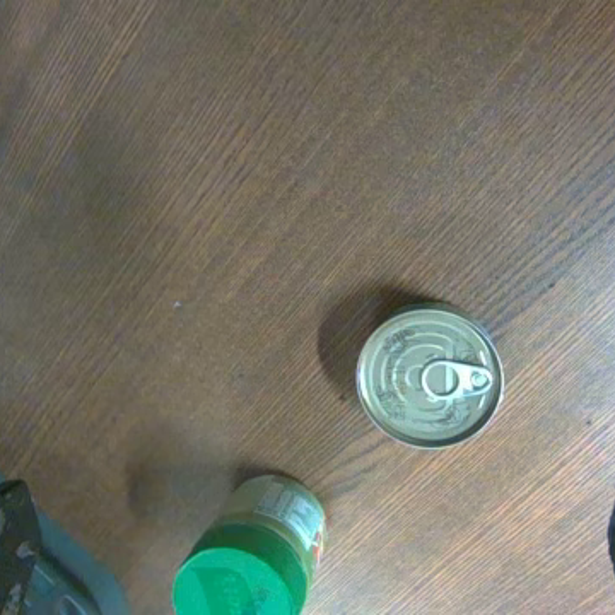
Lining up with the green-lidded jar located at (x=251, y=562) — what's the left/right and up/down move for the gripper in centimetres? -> Left by 3.8cm, down by 15.8cm.
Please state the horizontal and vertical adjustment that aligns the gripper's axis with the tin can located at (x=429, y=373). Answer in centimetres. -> Right by 5.2cm, down by 8.2cm.
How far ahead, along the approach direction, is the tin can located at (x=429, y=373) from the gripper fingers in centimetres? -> 17.8cm.
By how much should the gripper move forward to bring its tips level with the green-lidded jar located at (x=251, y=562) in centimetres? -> 12.4cm.
